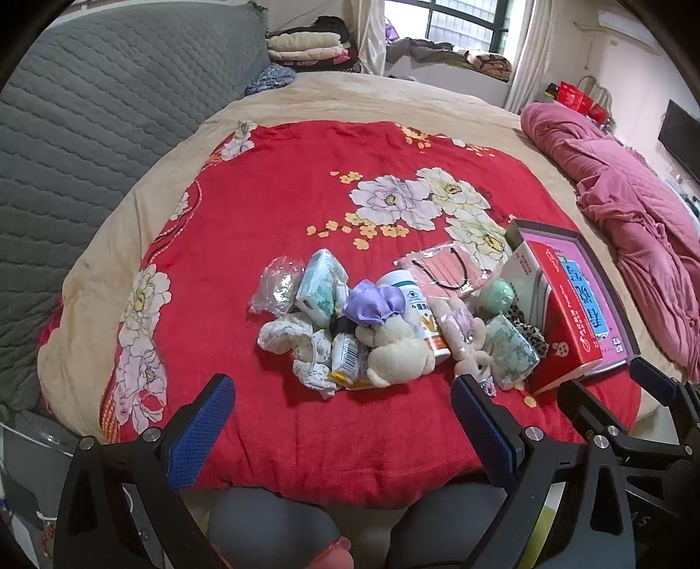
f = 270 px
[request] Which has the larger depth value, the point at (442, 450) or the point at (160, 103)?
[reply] Of the point at (442, 450) and the point at (160, 103), the one sitting further away is the point at (160, 103).
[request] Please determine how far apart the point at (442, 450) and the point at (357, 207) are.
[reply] Taking depth into account, the point at (442, 450) and the point at (357, 207) are 369mm apart.
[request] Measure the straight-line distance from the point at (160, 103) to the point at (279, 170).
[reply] Going straight from the point at (160, 103) to the point at (279, 170) covers 505mm.
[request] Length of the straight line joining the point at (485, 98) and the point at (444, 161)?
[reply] A straight line from the point at (485, 98) to the point at (444, 161) would be 2768mm long.
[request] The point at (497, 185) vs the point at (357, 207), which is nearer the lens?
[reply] In the comparison between the point at (497, 185) and the point at (357, 207), the closer to the camera is the point at (357, 207).
